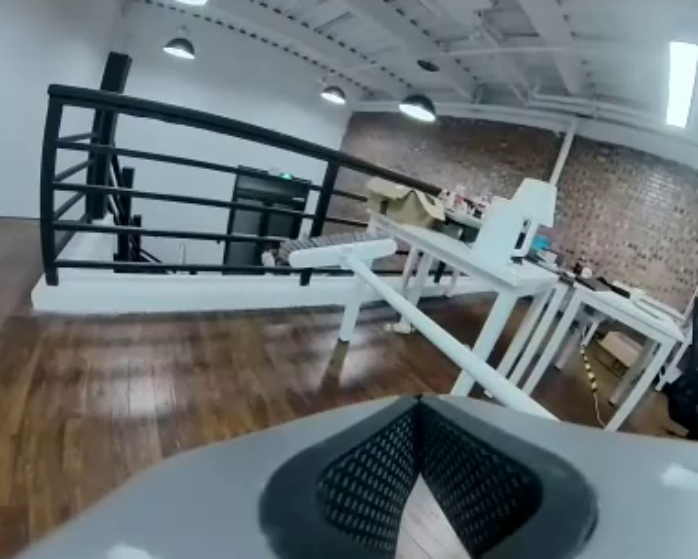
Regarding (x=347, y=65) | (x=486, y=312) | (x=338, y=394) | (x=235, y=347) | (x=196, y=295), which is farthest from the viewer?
(x=347, y=65)

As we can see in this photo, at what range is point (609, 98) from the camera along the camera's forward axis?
2073 millimetres

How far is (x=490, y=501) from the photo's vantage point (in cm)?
6.4

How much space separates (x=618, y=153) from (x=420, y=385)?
3696 mm

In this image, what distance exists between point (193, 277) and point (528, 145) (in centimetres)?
430.4

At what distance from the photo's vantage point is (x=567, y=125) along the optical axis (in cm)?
265.6

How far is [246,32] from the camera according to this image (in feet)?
14.73

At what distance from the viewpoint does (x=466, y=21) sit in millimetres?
1869

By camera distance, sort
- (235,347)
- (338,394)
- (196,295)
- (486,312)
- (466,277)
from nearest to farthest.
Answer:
(338,394) → (235,347) → (196,295) → (486,312) → (466,277)

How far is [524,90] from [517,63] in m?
0.54

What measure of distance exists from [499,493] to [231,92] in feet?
22.29

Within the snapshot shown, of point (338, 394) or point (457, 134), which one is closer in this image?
point (338, 394)

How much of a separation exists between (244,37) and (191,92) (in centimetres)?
158.9

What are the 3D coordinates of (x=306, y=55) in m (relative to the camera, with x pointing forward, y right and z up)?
(5.189, -1.164, 4.907)

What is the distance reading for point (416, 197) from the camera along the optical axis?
111.0 centimetres

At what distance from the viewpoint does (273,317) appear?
65.56 inches

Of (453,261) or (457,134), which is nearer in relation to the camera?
(453,261)

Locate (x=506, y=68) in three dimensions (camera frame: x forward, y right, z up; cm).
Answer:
(249.4, 182.2, 263.2)

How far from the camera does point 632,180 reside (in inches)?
82.44

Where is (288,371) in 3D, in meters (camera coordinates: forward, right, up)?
(1.289, -0.289, -0.425)

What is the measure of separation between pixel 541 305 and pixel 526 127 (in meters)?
3.60

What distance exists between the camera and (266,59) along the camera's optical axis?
502.5 cm

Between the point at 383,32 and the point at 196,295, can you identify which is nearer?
the point at 196,295
